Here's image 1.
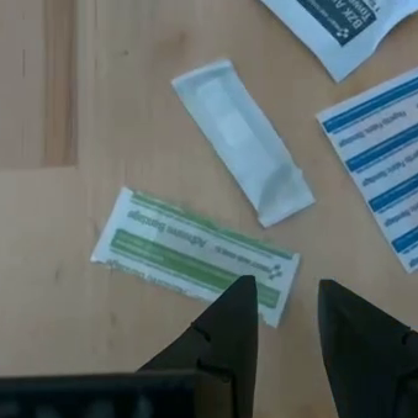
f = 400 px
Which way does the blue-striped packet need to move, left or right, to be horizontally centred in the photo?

Left.

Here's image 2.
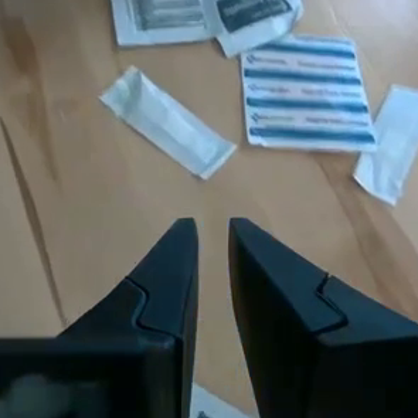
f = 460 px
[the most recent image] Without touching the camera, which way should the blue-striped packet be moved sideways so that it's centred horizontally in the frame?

Left.

